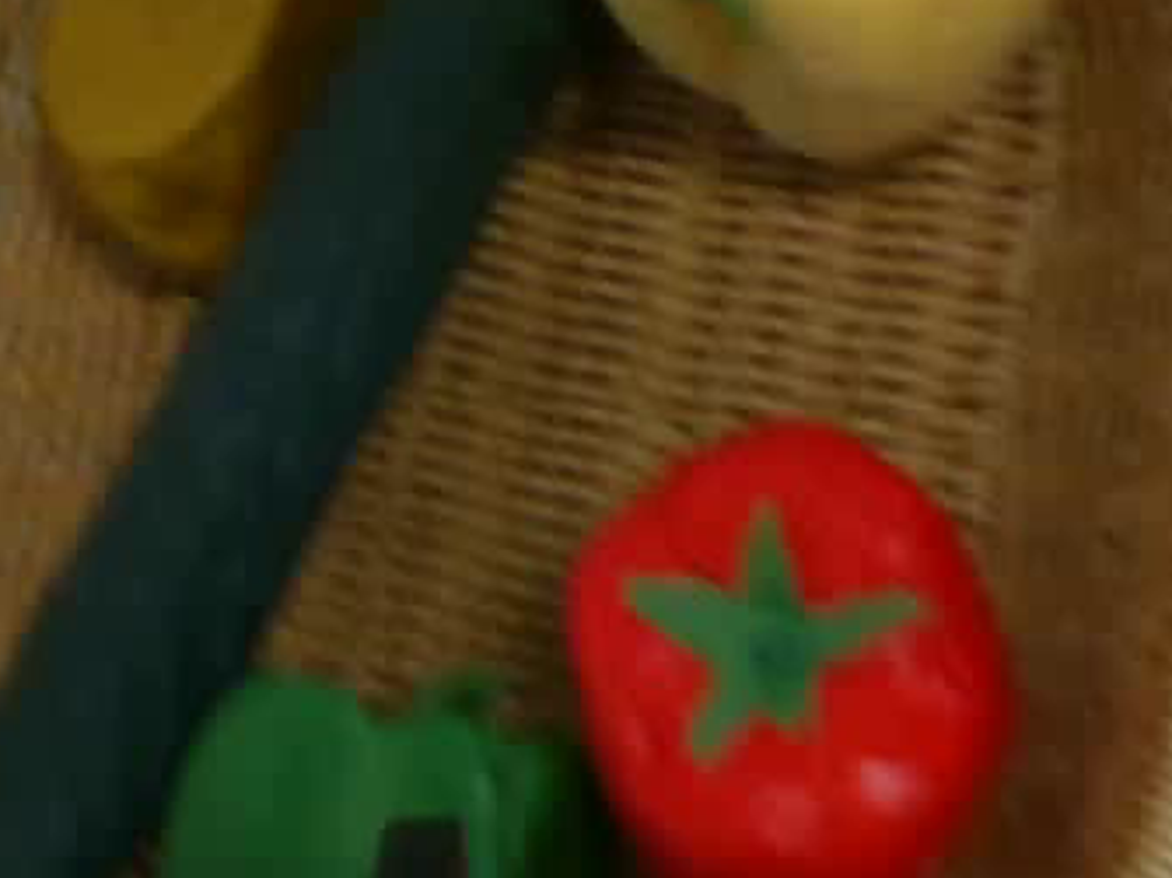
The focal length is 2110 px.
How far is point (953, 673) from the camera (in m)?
0.311
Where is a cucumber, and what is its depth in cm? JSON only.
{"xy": [148, 624], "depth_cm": 35.5}
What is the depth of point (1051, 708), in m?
0.343
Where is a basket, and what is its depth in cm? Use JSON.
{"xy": [1044, 309], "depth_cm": 37.8}
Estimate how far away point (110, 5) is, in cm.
38.5
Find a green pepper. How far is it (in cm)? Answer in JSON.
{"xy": [295, 774], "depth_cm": 33.3}
